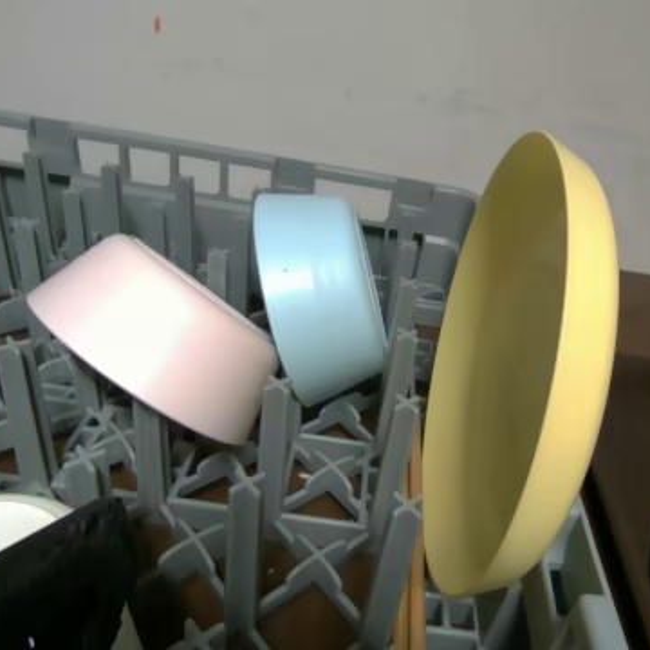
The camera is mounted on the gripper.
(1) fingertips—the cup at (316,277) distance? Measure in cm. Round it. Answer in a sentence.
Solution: I estimate 19 centimetres.
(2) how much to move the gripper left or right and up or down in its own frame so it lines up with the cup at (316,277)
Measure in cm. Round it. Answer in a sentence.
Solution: The in-plane displacement from the gripper axis to the cup at (316,277) amounts to 3 centimetres to the left and 3 centimetres down.
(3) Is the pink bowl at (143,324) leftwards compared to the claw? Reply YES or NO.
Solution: YES
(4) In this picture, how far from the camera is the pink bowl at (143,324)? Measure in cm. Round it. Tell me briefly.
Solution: Looks like 23 centimetres.
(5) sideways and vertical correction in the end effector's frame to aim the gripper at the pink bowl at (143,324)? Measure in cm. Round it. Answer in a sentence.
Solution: It's 10 centimetres to the left and 3 centimetres down.
